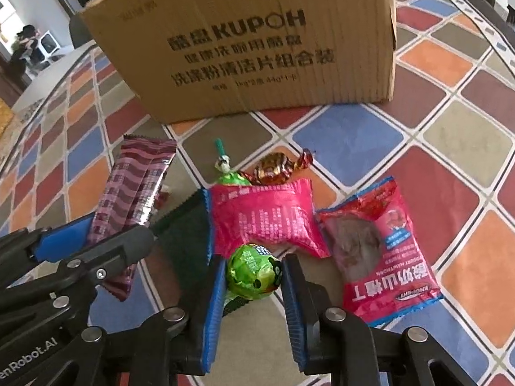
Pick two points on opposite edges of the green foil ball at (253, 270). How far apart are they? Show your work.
Actual size: about 2.5 cm
Opposite edges: (250, 301), (256, 244)
Size in the image = sqrt((256 - 250)^2 + (301 - 244)^2) = 57 px
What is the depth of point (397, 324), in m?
0.126
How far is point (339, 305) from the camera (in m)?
0.142
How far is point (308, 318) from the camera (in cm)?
7.6
